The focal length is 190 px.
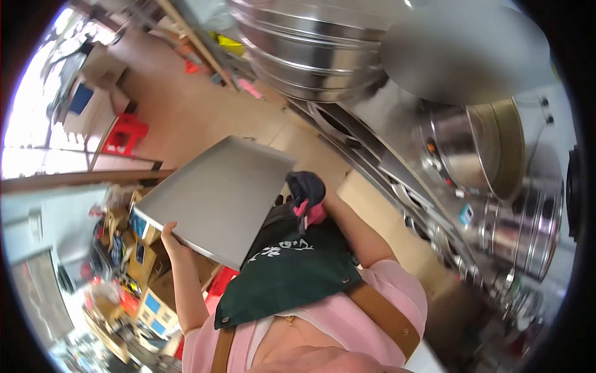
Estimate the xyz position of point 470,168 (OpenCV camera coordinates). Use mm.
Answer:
(586, -82, 407)

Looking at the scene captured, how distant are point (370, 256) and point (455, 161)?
1.383ft

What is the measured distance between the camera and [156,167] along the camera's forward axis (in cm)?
125.6

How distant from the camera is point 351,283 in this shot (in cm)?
22.7

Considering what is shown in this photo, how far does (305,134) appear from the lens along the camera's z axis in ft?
4.217

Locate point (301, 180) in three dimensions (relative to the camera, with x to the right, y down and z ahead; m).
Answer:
(0.021, -0.027, 0.395)

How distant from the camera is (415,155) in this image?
0.627 m

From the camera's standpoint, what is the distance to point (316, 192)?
1.286 ft

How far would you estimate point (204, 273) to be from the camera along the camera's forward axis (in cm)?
102.9

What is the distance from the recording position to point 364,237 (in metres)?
0.406

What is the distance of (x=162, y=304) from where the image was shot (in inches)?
24.94

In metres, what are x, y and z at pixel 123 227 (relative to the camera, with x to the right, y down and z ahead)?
(-0.957, 0.194, 0.755)

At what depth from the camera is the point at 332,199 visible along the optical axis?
0.416 meters

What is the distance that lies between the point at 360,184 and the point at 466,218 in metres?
0.911
